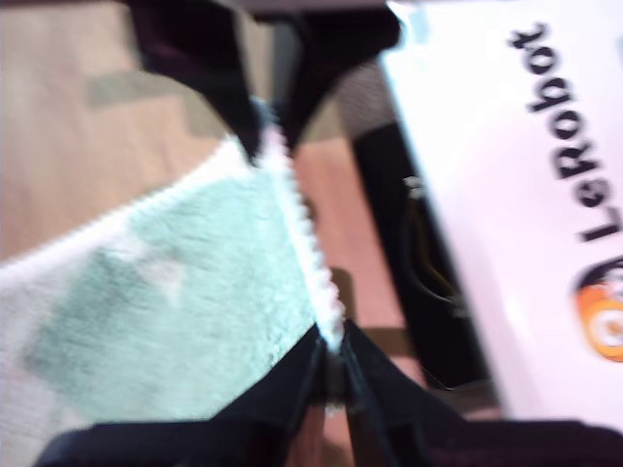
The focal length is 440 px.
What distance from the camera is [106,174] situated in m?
0.243

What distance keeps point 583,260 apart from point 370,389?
171 millimetres

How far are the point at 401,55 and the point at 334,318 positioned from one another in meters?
0.169

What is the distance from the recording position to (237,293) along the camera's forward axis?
0.212m

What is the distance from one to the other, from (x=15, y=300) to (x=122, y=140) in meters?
0.097

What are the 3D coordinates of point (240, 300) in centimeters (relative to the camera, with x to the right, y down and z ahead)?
(-3.4, 3.2, 21.0)

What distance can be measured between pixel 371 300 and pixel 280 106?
108 millimetres

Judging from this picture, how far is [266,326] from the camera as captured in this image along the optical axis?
0.664ft

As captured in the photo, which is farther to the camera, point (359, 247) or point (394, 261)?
point (394, 261)

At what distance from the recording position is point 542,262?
0.702 feet

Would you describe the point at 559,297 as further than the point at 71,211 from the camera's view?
No

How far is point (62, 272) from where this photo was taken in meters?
0.225

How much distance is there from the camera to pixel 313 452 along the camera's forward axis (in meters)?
0.105

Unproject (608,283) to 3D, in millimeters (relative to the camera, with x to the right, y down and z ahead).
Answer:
(141, 24, 208)

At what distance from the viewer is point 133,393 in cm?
20.9

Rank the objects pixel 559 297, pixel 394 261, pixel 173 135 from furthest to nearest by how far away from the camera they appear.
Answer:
pixel 394 261
pixel 173 135
pixel 559 297

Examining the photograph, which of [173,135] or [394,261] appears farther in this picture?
[394,261]

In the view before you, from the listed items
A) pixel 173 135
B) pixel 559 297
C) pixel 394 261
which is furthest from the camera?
pixel 394 261

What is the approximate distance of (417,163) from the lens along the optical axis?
0.225 m

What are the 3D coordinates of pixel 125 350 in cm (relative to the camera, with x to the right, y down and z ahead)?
(-8.9, 5.6, 21.5)

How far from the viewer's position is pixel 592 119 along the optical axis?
215 mm

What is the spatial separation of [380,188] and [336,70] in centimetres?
72.7

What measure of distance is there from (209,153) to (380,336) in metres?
0.131
